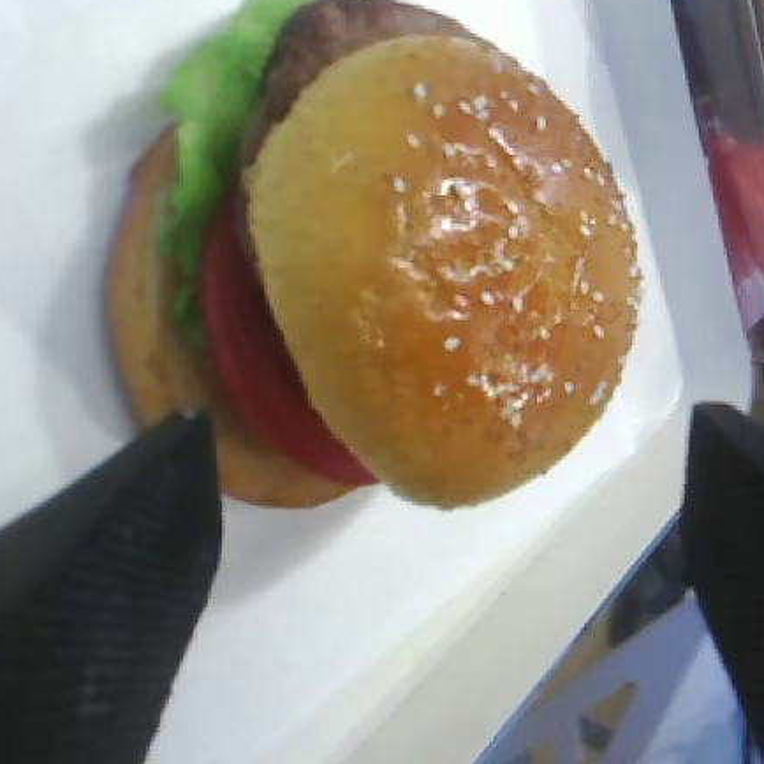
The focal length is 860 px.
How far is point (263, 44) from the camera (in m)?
0.167
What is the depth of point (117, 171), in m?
0.173
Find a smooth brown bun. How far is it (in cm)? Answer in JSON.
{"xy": [444, 235], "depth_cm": 13.8}
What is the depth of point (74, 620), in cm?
7.9
